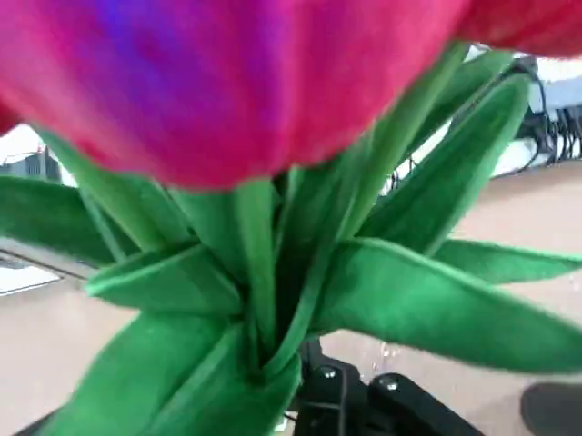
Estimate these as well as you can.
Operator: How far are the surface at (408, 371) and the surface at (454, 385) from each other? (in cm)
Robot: 7.6 cm
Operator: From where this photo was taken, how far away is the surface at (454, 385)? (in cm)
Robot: 58.8 cm
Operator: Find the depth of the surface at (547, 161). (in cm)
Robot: 70.8 cm
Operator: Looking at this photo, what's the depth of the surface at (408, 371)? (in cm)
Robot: 60.2 cm
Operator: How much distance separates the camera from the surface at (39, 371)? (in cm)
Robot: 65.8 cm
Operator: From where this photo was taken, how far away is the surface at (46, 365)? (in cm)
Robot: 66.1 cm
